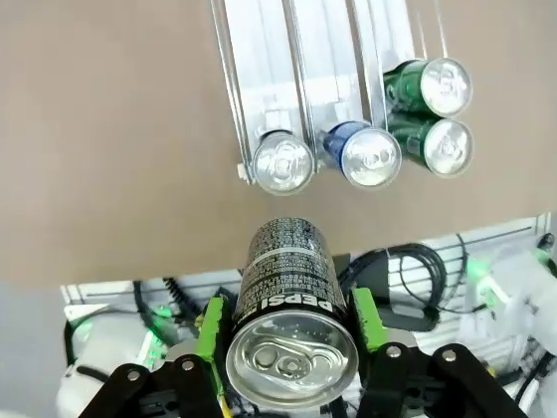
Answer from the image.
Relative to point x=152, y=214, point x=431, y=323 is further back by 19 cm.
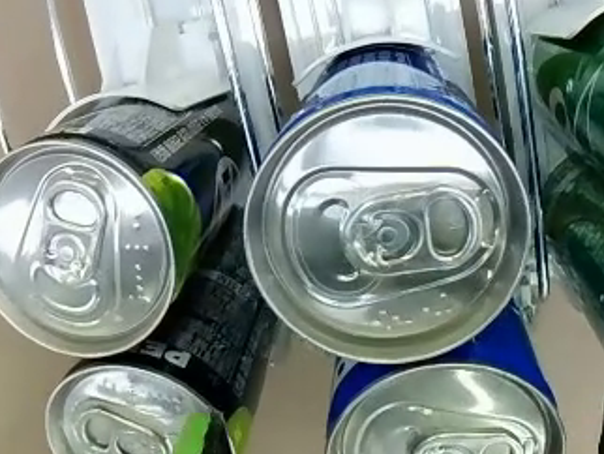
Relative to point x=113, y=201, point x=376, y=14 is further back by 9 cm.
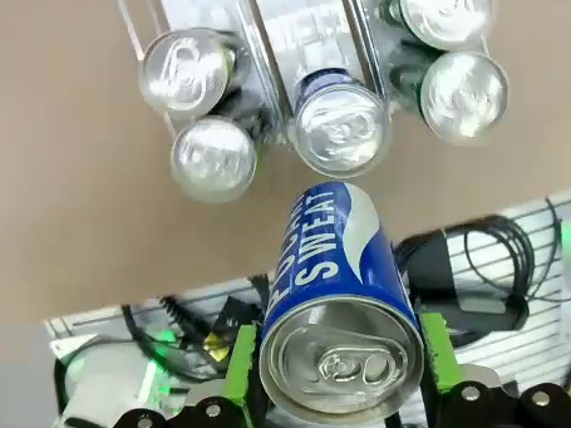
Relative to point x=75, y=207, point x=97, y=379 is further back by 18 cm.
